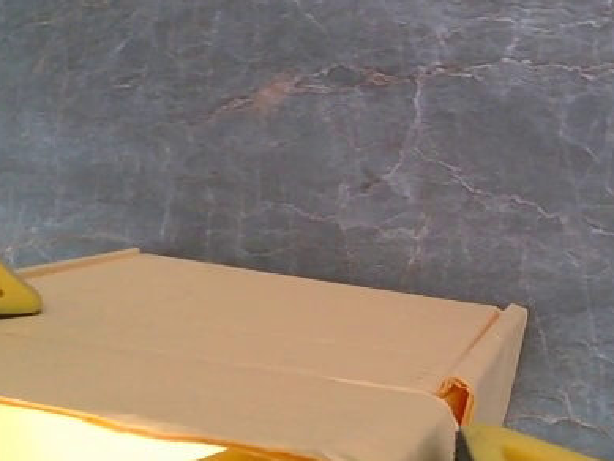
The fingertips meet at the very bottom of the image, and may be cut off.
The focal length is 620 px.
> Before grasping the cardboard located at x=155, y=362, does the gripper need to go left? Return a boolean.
true
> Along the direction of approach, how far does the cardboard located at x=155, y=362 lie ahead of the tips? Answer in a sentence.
The gripper's remaining advance to be level with the cardboard located at x=155, y=362 is 0.026 meters.
